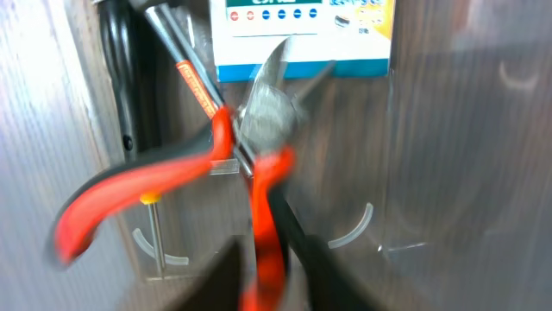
**Question:** For this image, is the camera closer to point (30, 264) or not, when compared with point (429, 34)?
**Answer:** no

**Question:** I need to know: is point (492, 221) nearer the camera than point (197, 108) is?
**Answer:** no

**Question:** camera to point (237, 97) distance pls
A rough figure will do.
**Answer:** 146 mm

**Question:** How far apart are point (471, 126) and point (109, 121) in real space, point to point? A rough figure will do.
**Answer:** 206 mm

**Question:** What depth would a depth sensor at the camera report for point (109, 121)? A rough figure will do.
**Answer:** 150 mm

**Question:** Tell me the distance from the camera to point (471, 126). A rough figure will do.
**Answer:** 164 mm

